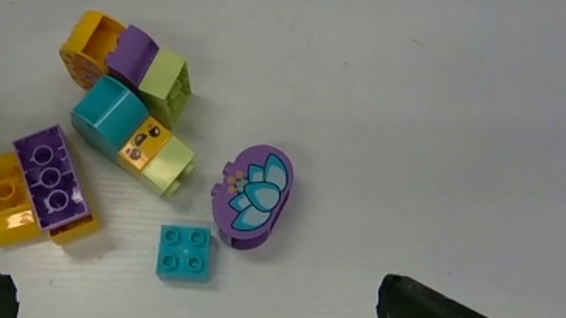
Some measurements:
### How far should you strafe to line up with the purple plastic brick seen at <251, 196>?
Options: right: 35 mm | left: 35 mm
right: 35 mm

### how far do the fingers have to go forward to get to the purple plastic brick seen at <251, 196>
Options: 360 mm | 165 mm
165 mm

